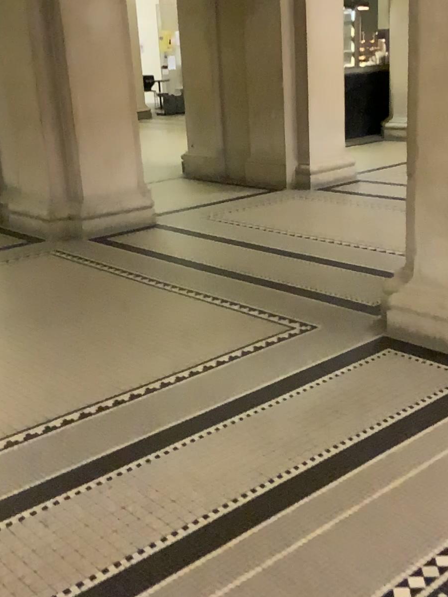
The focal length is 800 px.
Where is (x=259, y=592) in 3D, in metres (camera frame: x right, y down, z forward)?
(0.09, 0.77, 2.10)

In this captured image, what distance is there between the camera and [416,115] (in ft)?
11.6

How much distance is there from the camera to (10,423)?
3183 mm

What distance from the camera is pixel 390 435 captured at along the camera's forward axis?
288 centimetres

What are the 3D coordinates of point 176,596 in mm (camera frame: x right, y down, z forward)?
(-125, 786, 2115)

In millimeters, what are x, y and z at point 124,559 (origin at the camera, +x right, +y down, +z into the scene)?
(-283, 738, 2279)

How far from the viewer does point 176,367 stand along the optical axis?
3627 millimetres

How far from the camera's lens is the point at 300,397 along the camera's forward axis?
10.7 feet

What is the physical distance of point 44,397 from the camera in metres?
3.41

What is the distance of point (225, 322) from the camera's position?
4150 mm

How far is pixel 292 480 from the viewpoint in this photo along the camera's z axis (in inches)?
103

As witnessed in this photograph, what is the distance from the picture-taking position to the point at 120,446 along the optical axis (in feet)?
9.64
